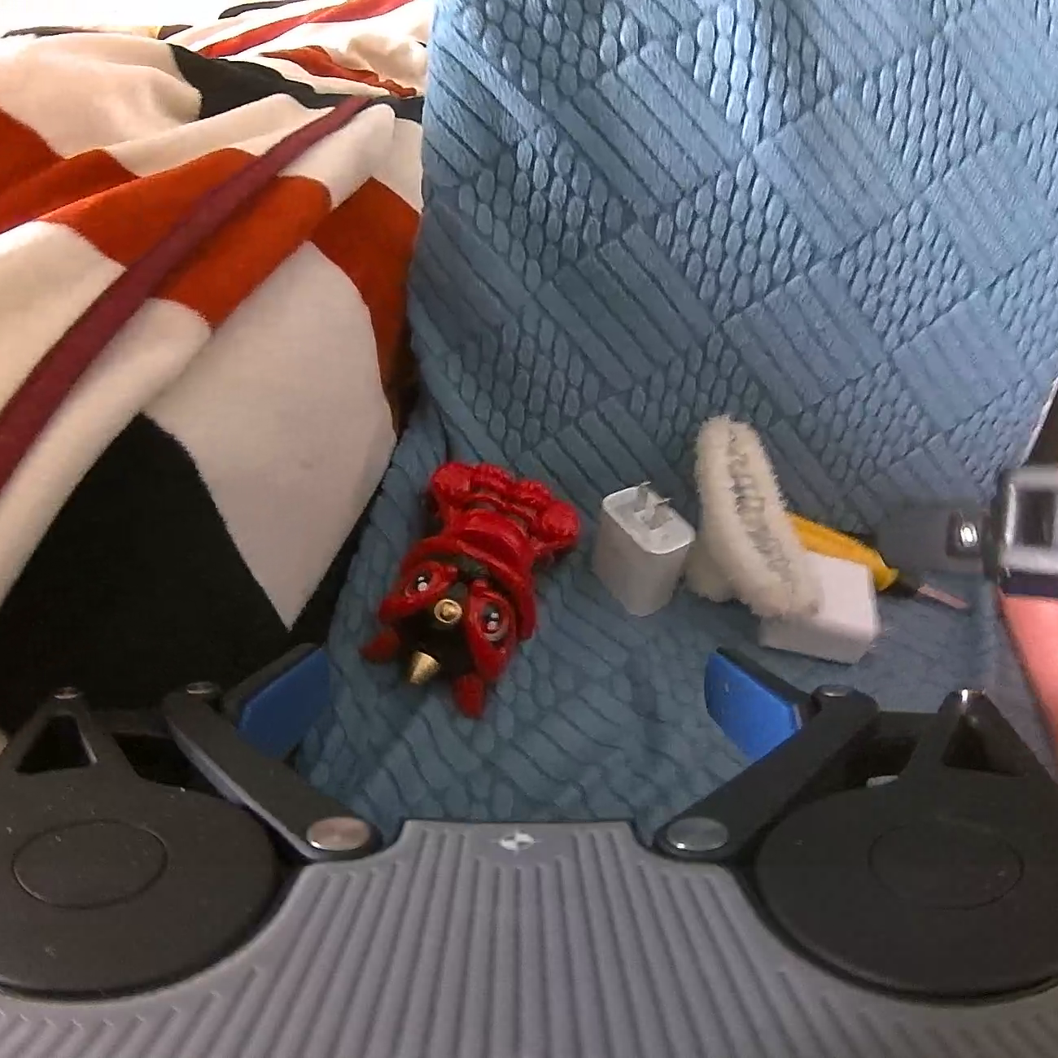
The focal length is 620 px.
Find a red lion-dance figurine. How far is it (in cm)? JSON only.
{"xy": [460, 608], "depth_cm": 26.3}
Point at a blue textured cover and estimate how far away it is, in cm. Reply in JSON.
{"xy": [821, 222], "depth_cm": 26.4}
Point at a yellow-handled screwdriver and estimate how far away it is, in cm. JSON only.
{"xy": [871, 560], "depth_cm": 32.3}
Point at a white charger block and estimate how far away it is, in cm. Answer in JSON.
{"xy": [844, 630], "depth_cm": 28.5}
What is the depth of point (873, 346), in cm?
29.5
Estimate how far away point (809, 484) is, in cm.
35.0
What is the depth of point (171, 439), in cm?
17.2
